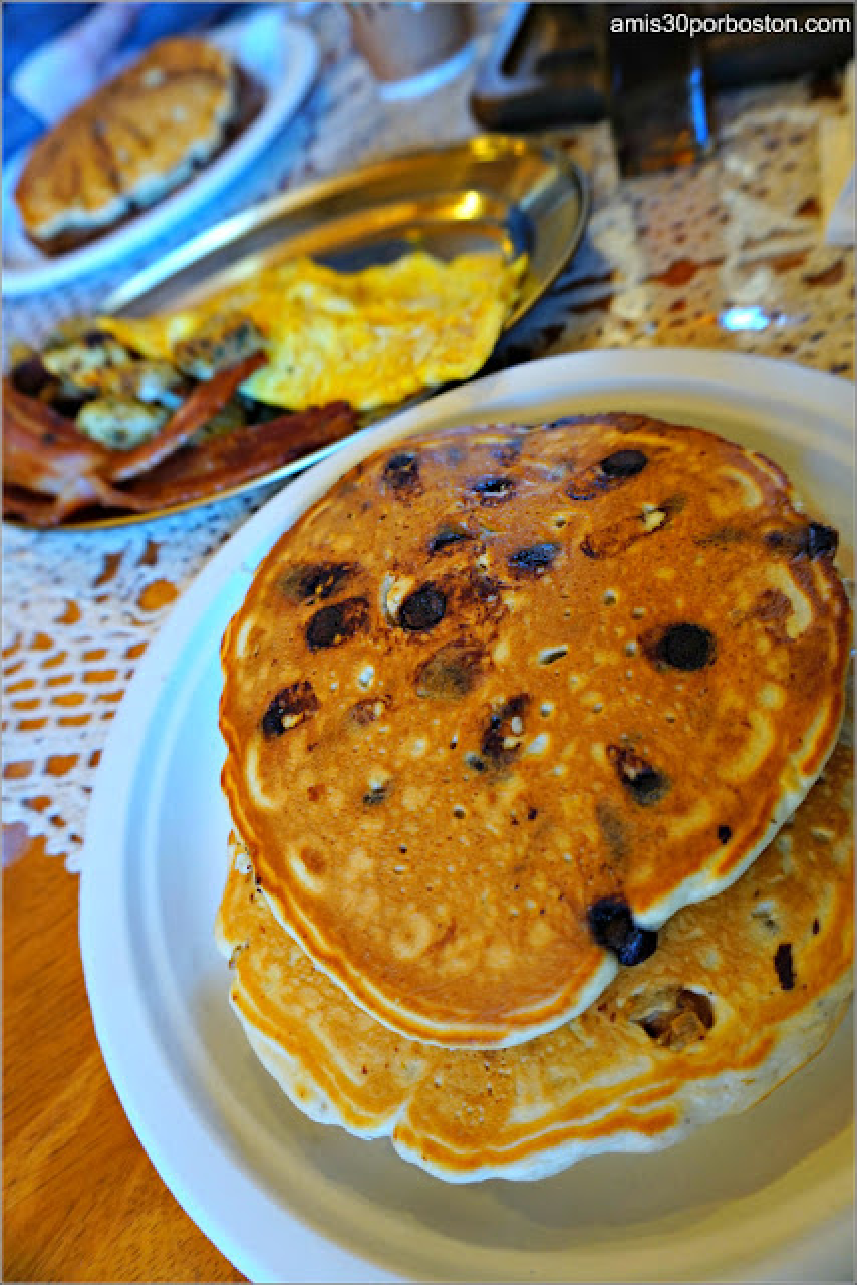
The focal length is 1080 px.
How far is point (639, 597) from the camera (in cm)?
29.0
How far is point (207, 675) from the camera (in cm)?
35.3
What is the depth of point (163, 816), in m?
0.328
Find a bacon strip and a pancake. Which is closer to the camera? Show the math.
Bacon strip: at (241, 454), depth ≈ 40.2 cm
Pancake: at (131, 141), depth ≈ 58.7 cm
Depths: 40.2 < 58.7
Answer: bacon strip
